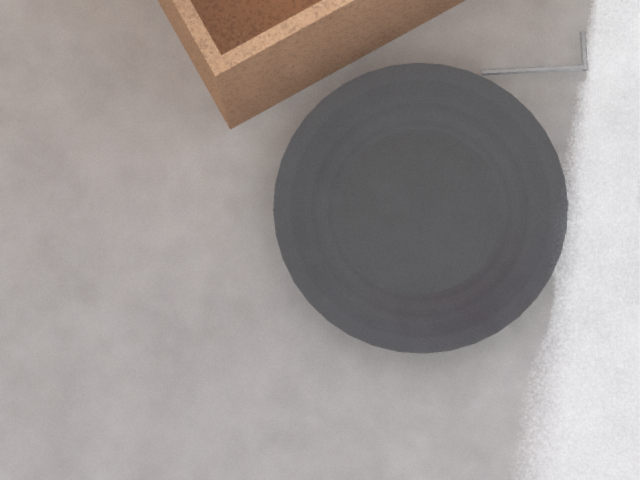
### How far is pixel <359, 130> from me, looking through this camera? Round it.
approximately 1.6 meters

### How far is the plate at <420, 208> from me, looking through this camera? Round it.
approximately 1.6 meters

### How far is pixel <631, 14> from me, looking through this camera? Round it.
approximately 1.6 meters

